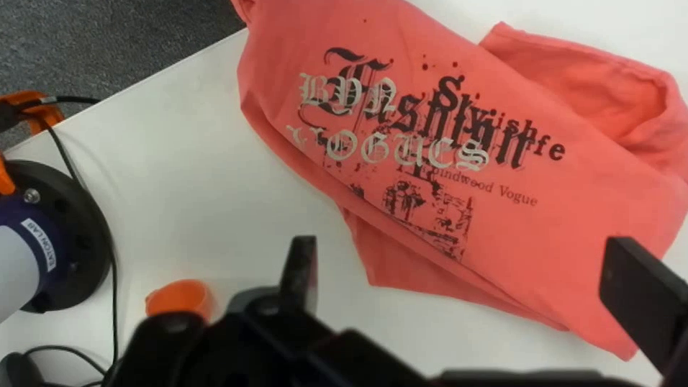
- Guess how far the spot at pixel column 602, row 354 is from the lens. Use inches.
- 21 inches.
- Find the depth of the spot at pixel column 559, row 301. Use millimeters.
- 417 millimeters.
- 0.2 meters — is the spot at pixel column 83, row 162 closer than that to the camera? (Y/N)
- N.
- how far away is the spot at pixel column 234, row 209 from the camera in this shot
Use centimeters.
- 51 centimeters.
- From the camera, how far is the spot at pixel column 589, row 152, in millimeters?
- 406 millimeters.
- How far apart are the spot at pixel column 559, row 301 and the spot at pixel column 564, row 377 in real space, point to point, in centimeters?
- 35 centimeters.
